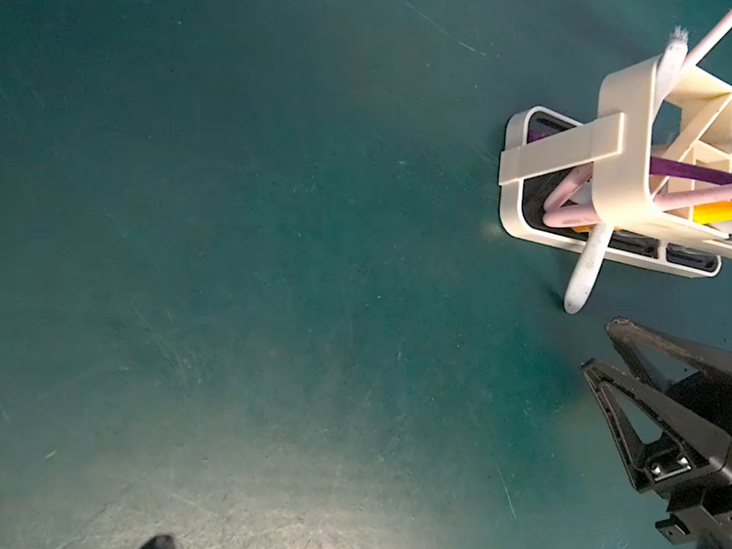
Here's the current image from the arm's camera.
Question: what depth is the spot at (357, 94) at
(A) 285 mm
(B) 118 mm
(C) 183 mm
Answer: A

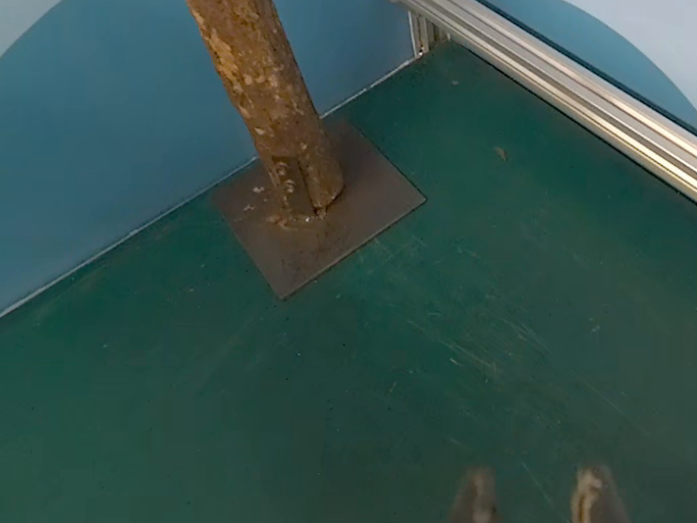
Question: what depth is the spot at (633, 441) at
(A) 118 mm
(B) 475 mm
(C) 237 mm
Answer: B

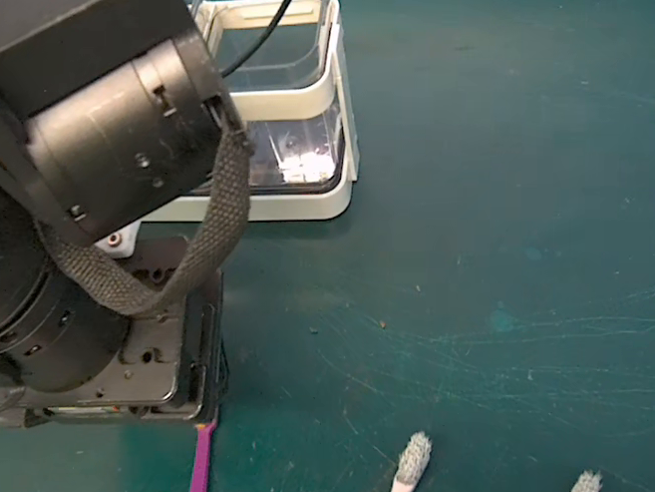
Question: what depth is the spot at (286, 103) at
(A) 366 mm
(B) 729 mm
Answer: A

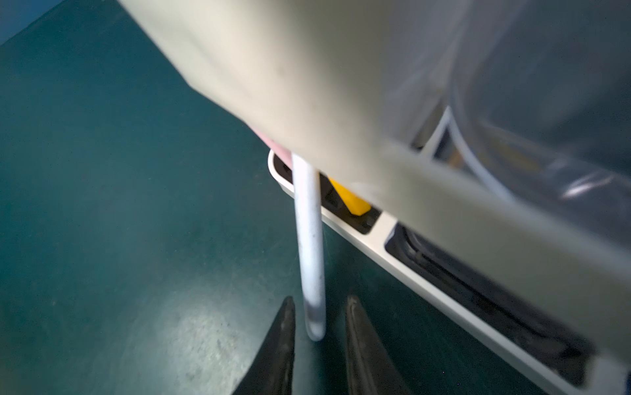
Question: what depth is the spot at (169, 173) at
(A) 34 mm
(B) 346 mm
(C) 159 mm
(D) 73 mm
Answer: C

